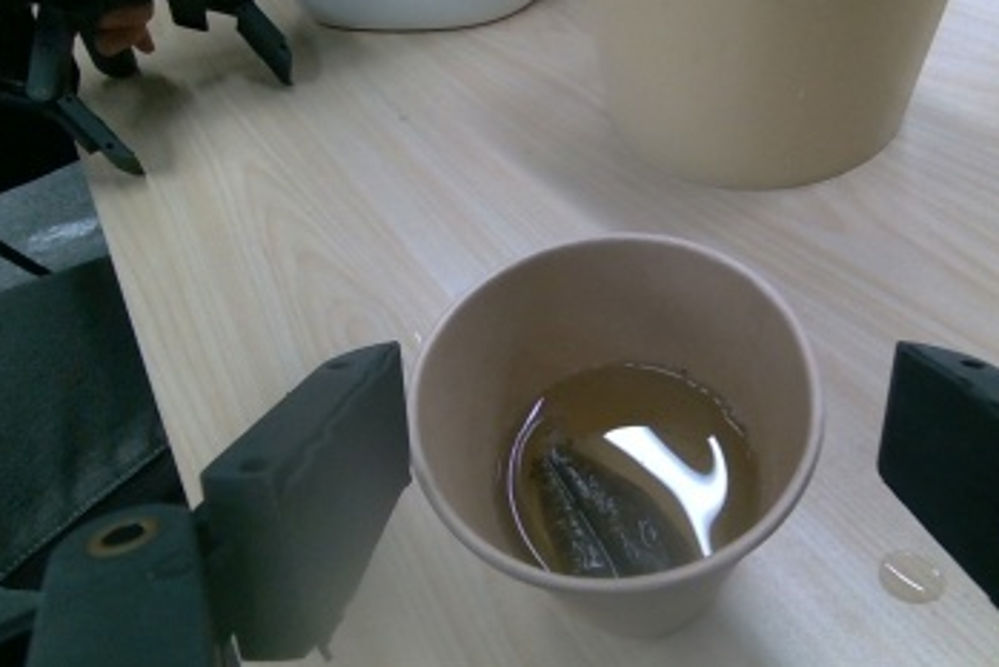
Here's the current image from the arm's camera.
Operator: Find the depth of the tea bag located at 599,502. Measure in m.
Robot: 0.138
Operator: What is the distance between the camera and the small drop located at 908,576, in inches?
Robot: 6.3
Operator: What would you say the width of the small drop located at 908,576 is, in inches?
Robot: 0.6
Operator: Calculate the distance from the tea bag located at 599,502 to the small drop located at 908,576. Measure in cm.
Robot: 8.7
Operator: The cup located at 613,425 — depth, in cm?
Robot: 14.9
